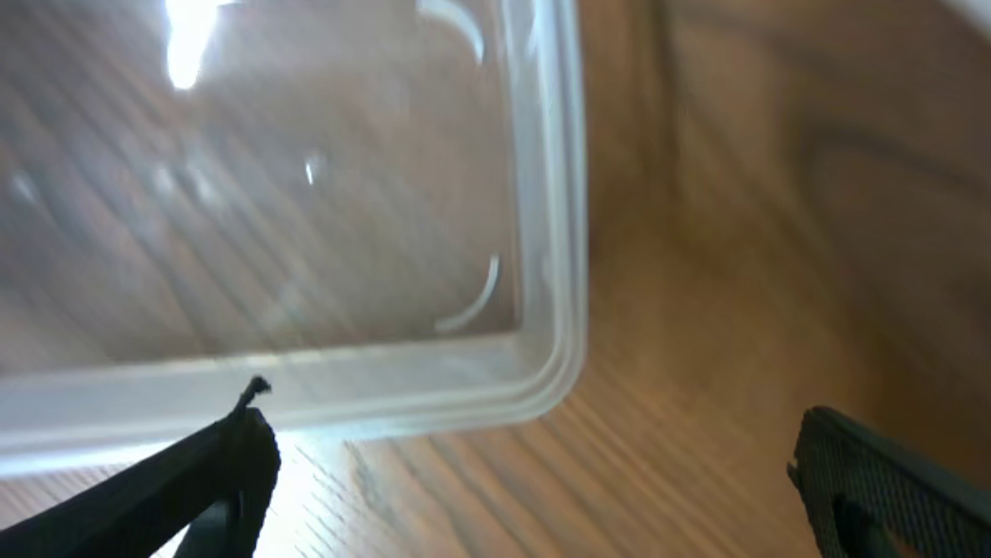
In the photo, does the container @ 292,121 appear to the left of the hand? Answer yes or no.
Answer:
Yes.
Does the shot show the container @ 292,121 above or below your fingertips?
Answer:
The container @ 292,121 appears above the fingertips in the shot.
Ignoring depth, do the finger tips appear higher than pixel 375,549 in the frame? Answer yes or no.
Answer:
Yes.
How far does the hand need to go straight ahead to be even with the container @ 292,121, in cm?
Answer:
Around 17 cm forward.
